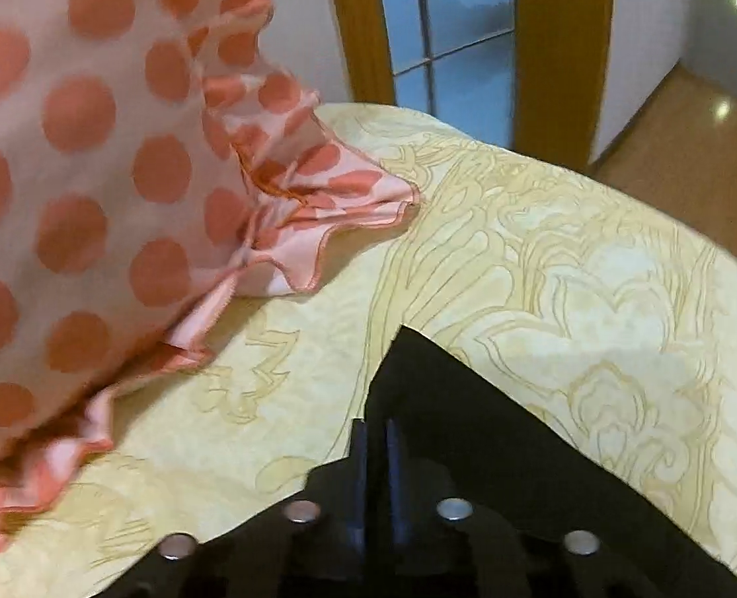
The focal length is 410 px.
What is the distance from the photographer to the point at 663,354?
0.132 metres

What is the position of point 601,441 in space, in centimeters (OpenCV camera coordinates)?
(8.0, 4.7, 11.7)

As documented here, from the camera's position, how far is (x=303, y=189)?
0.221 meters

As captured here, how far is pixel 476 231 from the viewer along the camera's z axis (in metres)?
0.187

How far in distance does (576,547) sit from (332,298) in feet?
0.460

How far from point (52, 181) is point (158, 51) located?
7.6cm

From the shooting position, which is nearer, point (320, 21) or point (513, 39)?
point (320, 21)

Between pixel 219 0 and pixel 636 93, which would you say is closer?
pixel 219 0

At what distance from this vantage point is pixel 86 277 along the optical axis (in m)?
0.148

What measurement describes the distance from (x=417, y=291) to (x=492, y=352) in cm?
4.2

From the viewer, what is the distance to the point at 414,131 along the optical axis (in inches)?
10.16

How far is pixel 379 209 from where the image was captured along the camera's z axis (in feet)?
0.674

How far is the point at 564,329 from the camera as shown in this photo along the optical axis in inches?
5.80

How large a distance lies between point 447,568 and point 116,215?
17.5cm

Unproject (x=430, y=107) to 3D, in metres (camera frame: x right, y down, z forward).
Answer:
(0.162, -0.516, 1.006)

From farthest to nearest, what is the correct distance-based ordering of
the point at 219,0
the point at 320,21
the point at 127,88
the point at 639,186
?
1. the point at 639,186
2. the point at 320,21
3. the point at 219,0
4. the point at 127,88

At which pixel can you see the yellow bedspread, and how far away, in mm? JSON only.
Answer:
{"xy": [610, 296], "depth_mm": 153}

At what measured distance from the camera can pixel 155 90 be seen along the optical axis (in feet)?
0.490
